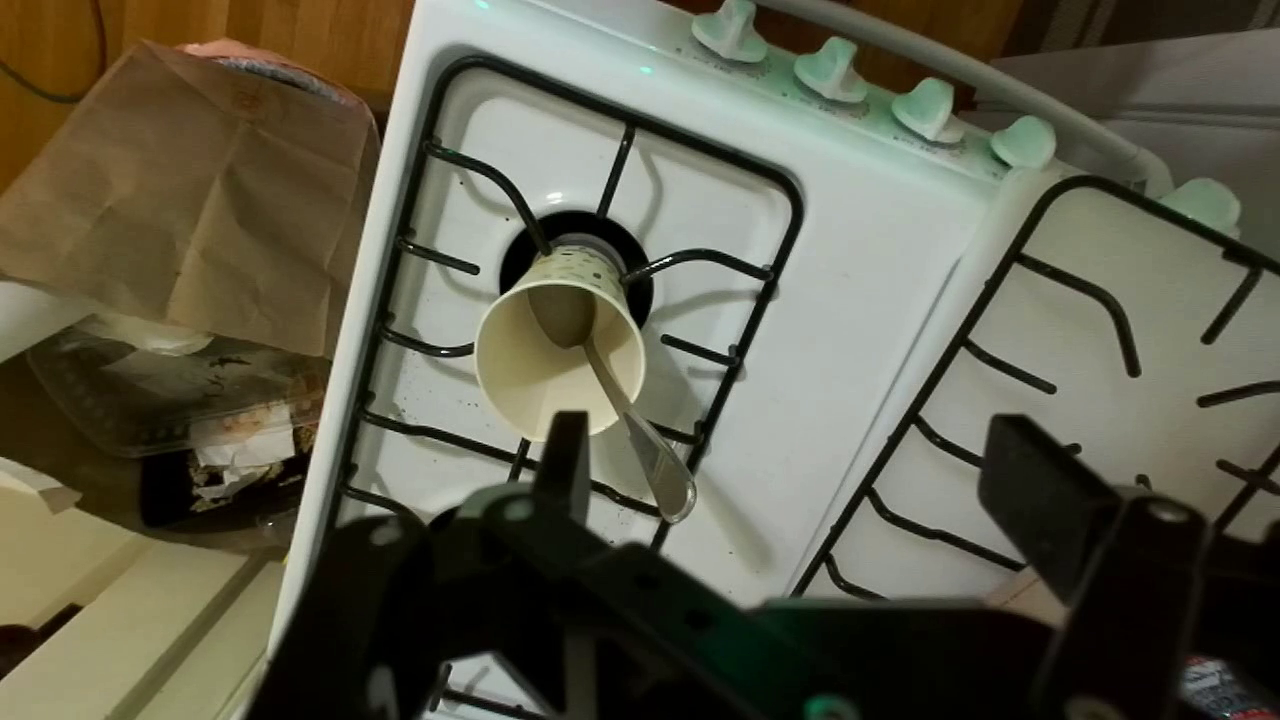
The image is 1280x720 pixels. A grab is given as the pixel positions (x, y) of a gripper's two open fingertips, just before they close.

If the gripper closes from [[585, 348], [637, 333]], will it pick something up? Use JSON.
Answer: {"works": false, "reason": "too_narrow"}

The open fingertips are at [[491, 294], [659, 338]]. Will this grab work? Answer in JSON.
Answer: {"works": true}

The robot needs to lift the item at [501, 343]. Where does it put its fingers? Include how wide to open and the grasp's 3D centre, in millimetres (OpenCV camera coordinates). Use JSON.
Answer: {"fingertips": [[581, 404], [595, 250]], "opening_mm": 90, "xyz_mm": [-32, -18, 407]}

